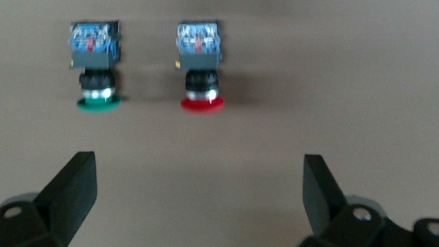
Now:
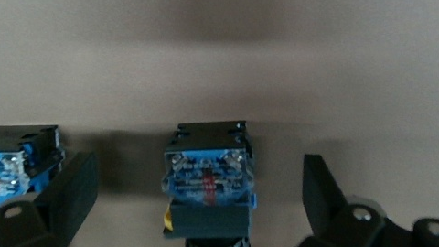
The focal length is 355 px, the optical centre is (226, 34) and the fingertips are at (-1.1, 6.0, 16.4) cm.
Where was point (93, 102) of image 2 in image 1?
[139, 7]
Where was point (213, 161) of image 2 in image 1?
[200, 30]
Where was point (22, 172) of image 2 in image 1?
[107, 36]
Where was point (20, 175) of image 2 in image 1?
[106, 37]
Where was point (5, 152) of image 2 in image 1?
[99, 25]
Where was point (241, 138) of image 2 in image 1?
[215, 21]
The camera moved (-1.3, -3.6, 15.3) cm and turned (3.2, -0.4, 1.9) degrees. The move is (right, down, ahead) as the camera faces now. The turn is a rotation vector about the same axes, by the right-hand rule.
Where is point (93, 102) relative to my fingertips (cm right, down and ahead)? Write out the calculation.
Match in image 1: (139, 7)
Lens distortion: small
Without the rotation = (139, 7) rotated by (-3.2, 0.4, -1.9) degrees = (141, 30)
Disparity in y = 30 - 102 = -72 px
Pixels from centre = 30 - 34 = -4 px
Depth = (focal length × move down - pixels from centre × move ahead) / disparity = (355 × (-3.6) - (-4) × 15.3) / (-72) = (-1278 - (-61.2)) / (-72) = -1216.8 / (-72) = 16.9 cm
Right of the camera = (x - centre x) × depth / focal length = (93 - 226) × 16.9 / 355 = -6.3 cm
Down from the camera = (y - centre y) × depth / focal length = (102 - 34) × 16.9 / 355 = 3.2 cm
Offset = (right, down, depth) - fingertips = (-6.3, 3.2, 16.9) - (-1.1, 6.0, 16.4) = (-5.2, -2.8, 0.5) cm
Between the fingers? no
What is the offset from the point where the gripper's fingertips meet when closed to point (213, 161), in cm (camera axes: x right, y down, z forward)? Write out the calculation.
Match in image 1: (200, 30)
Lens distortion: small
Without the rotation = (200, 30) rotated by (-3.2, 0.4, -1.9) degrees = (203, 51)
Disparity in y = 51 - 161 = -110 px
Pixels from centre = 51 - 34 = 17 px
Depth = (focal length × move down - pixels from centre × move ahead) / disparity = (355 × (-3.6) - 17 × 15.3) / (-110) = (-1278 - 260.1) / (-110) = -1538.1 / (-110) = 14.0 cm
Right of the camera = (x - centre x) × depth / focal length = (213 - 226) × 14.0 / 355 = -0.5 cm
Down from the camera = (y - centre y) × depth / focal length = (161 - 34) × 14.0 / 355 = 5.0 cm
Offset = (right, down, depth) - fingertips = (-0.5, 5.0, 14.0) - (-1.1, 6.0, 16.4) = (0.6, -1.0, -2.4) cm
Between the fingers? maybe
